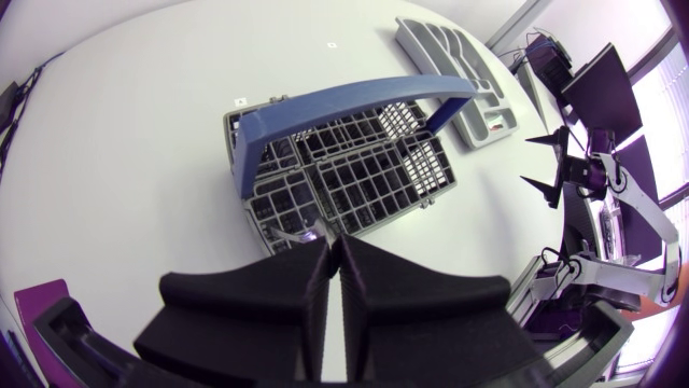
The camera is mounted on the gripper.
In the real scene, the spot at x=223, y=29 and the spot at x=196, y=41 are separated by 0.062 m, point to point.
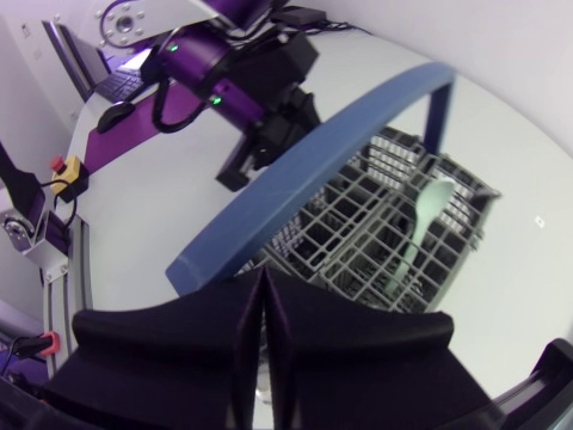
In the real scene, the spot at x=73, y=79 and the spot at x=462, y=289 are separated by 3.156 m, point to point.
